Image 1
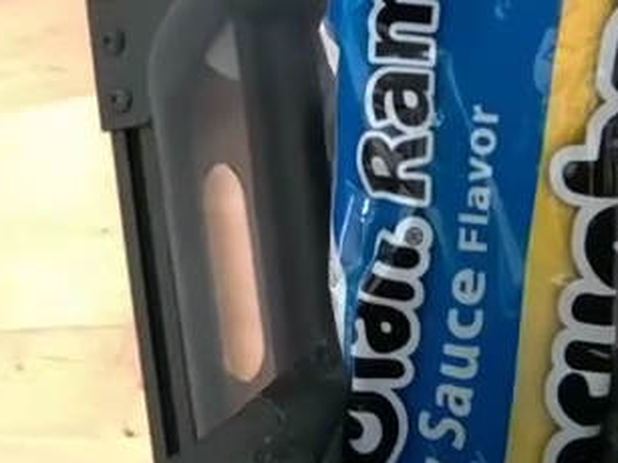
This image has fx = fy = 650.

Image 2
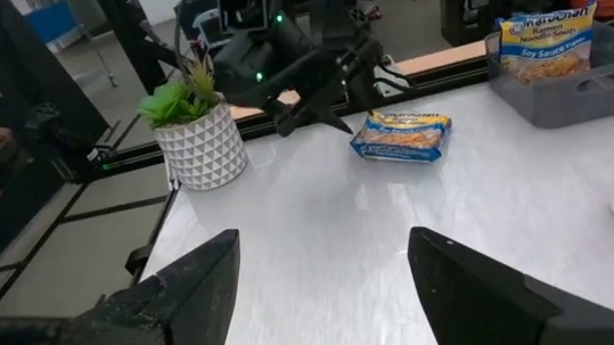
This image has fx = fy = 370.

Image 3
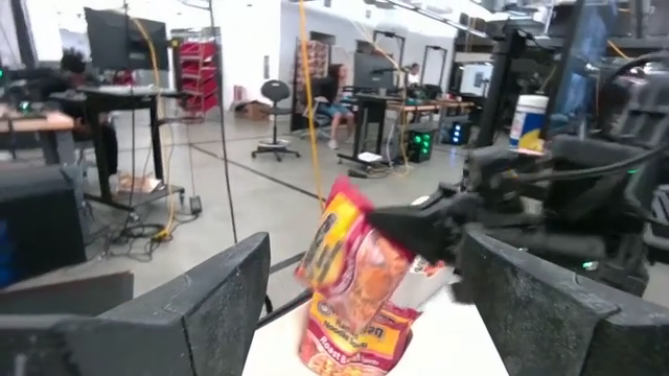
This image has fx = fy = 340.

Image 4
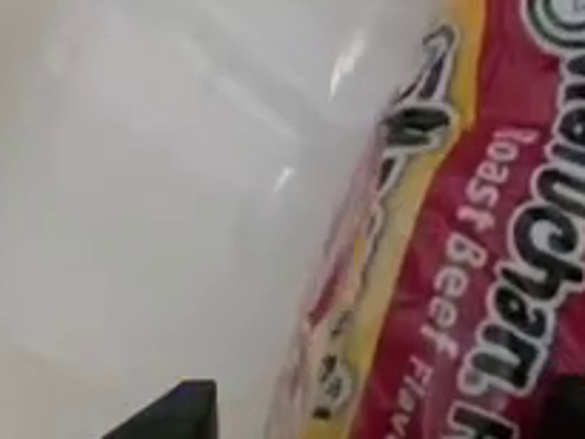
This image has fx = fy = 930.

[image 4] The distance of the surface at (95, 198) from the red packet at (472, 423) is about 0.147 m.
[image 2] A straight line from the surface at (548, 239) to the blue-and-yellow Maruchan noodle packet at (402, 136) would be 0.226 m long.
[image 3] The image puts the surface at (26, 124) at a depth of 1.844 m.
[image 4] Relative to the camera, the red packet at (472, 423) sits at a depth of 0.105 m.
